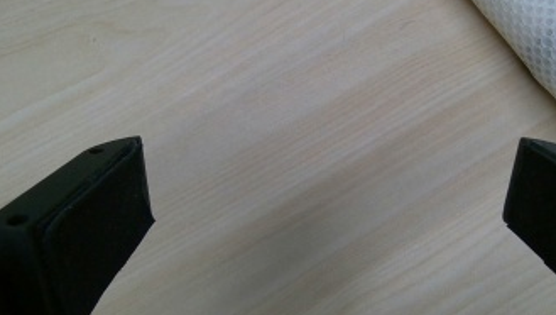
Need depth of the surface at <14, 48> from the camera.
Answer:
about 17.9 cm
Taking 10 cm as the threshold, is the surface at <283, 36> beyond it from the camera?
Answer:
yep
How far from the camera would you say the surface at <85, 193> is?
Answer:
about 6.9 cm
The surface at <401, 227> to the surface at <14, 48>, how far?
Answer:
about 19.7 cm
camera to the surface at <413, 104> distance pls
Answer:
about 16.8 cm
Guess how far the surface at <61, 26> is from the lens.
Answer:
about 18.1 cm
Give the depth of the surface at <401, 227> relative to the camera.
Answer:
about 15.7 cm
